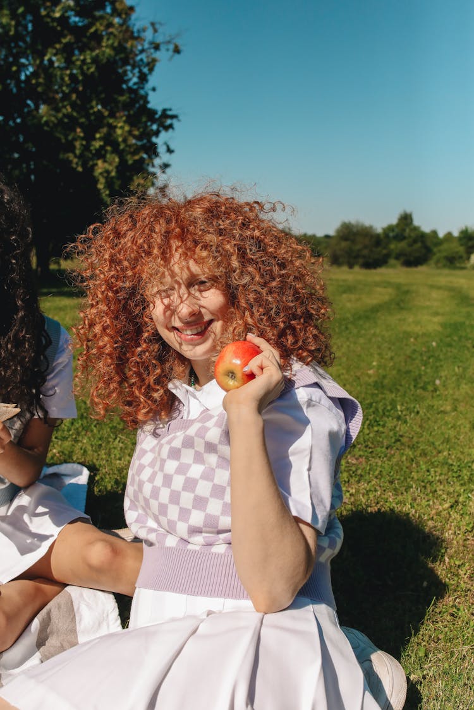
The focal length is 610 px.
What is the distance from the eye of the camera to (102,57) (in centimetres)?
1841

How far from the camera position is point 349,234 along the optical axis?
62031mm

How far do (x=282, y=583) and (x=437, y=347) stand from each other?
9053mm

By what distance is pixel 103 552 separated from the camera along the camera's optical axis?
2.44m

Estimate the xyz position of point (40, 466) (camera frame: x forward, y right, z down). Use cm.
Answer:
(261, -84, 48)

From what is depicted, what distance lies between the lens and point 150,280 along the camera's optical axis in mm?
2027

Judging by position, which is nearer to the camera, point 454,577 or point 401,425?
point 454,577

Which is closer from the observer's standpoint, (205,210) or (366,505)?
(205,210)

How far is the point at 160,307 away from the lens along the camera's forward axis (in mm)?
1991

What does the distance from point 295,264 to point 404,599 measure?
70.1 inches

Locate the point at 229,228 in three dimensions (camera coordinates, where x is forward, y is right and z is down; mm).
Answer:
(2018, -24, -418)

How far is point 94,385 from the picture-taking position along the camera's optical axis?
2375 millimetres

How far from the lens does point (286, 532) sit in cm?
154

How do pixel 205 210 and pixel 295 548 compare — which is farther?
pixel 205 210

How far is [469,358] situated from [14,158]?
1636cm

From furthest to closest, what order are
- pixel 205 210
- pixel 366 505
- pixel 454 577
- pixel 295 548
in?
pixel 366 505
pixel 454 577
pixel 205 210
pixel 295 548

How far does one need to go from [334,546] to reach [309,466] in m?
0.42

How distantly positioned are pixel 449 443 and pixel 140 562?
3.29 meters

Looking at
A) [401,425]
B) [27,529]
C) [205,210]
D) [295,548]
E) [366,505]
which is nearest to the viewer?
[295,548]

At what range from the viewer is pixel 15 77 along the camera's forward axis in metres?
19.0

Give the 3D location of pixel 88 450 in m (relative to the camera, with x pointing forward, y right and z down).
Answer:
(4.66, -1.14, 0.73)

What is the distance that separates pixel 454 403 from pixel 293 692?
17.7ft

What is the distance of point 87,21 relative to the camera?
736 inches
